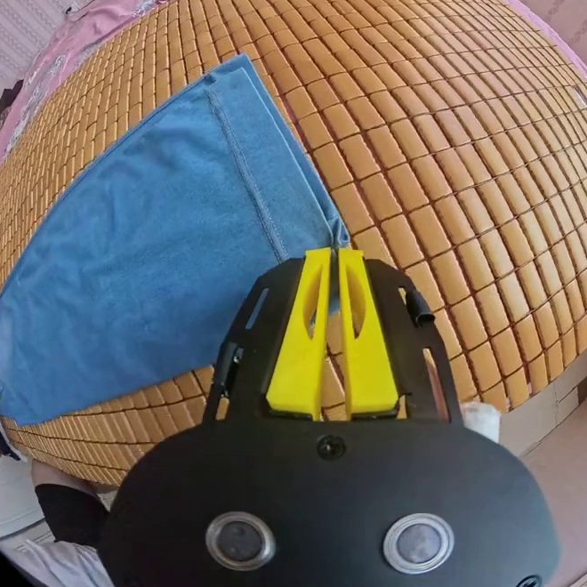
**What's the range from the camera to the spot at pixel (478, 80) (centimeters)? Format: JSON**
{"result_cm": 14.5}

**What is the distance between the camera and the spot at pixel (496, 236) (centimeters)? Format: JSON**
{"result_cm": 15.0}

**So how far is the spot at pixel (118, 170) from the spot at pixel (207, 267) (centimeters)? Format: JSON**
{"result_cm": 16.5}

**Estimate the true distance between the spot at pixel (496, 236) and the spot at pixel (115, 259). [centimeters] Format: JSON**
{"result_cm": 34.0}

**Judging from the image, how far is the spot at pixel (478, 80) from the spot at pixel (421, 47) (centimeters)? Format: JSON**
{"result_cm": 7.4}

